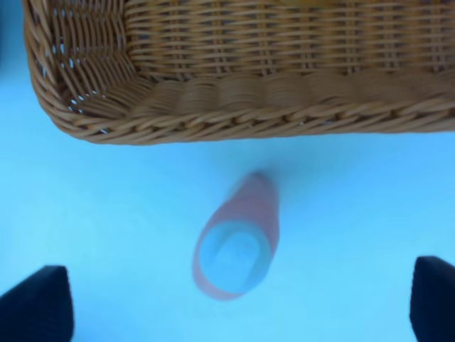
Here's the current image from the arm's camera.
lateral move to align with the tan basket at (126, 71) (m): 0.066 to the left
approach-axis distance from fingertips to the tan basket at (126, 71) (m): 0.171
the tan basket at (126, 71) up/down offset (gripper frame) (m): 0.031 up
